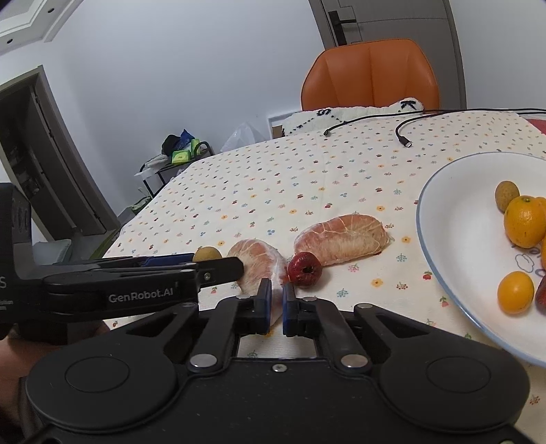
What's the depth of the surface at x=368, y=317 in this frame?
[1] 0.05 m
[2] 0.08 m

[2]

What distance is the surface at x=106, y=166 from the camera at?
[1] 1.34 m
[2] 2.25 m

[2]

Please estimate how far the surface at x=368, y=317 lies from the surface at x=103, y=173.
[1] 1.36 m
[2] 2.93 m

[2]

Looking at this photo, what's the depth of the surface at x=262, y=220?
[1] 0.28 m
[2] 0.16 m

[1]

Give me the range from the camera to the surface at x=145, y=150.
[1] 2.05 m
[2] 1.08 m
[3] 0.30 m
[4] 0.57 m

[1]

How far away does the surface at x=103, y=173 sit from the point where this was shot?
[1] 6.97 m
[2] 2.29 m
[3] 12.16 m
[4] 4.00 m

[2]

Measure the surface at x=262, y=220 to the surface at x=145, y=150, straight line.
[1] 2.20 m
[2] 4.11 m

[1]

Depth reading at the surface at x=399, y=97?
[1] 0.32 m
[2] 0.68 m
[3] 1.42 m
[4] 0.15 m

[2]

